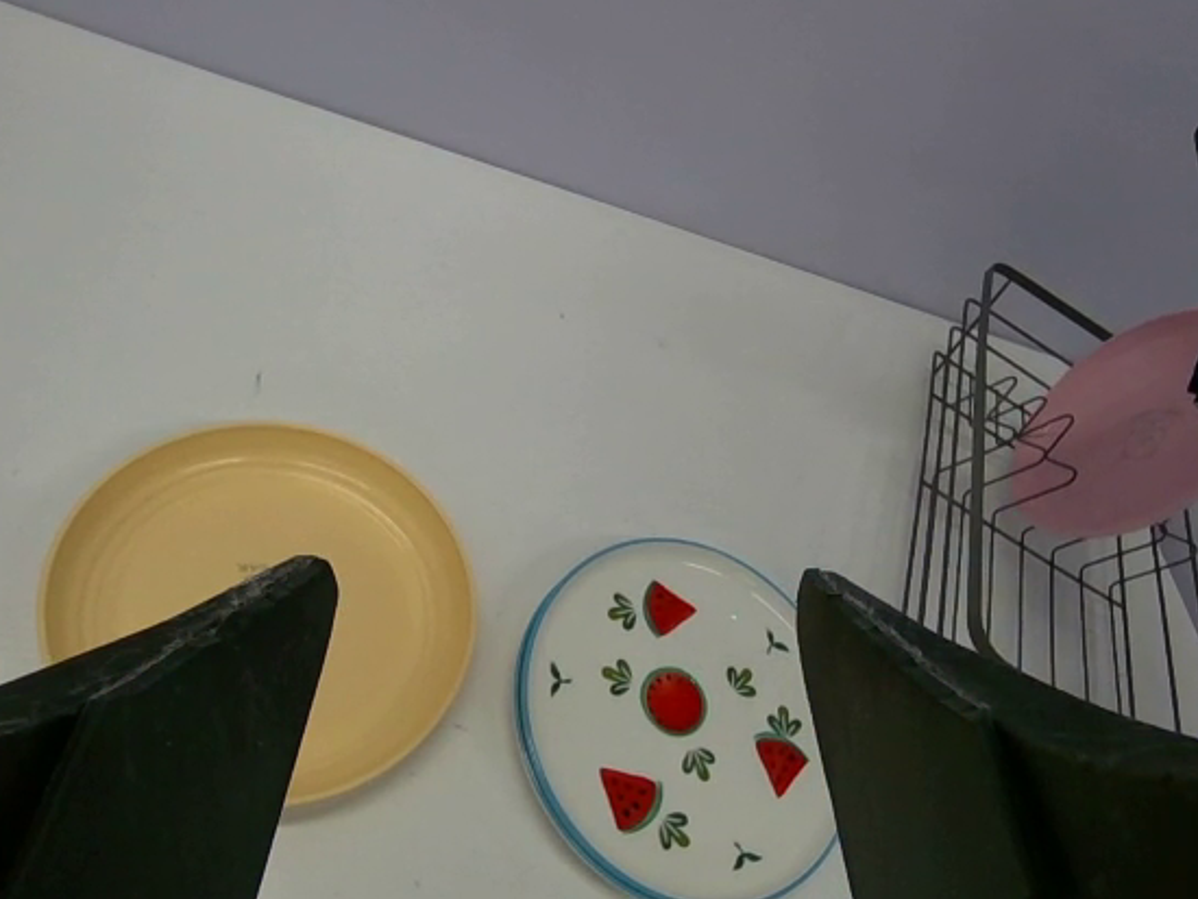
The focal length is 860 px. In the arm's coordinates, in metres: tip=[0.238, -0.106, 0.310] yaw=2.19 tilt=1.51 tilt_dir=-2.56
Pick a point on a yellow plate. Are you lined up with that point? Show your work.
Yellow plate: at (218, 503)
Spot straight below the gripper: (291, 884)
Error right in the picture ≈ -0.073 m
Error up in the picture ≈ 0.175 m
Picture right, in the arm's axes = (cos(yaw), sin(yaw)) = (cos(2.19), sin(2.19)) = (-0.580, 0.814)
Picture up, in the arm's axes = (-sin(yaw), cos(yaw)) = (-0.814, -0.580)
Move = error right × picture right + error up × picture up = -0.073 × (-0.580, 0.814) + 0.175 × (-0.814, -0.580) = (-0.100, -0.161) m
Target = tip + move = (0.238, -0.106) + (-0.100, -0.161) = (0.138, -0.267) m
Length of the move = √((-0.100)² + (-0.161)²) = 0.190 m
Lined up (within 0.02 m)? 0.190 ≥ 0.02, so no
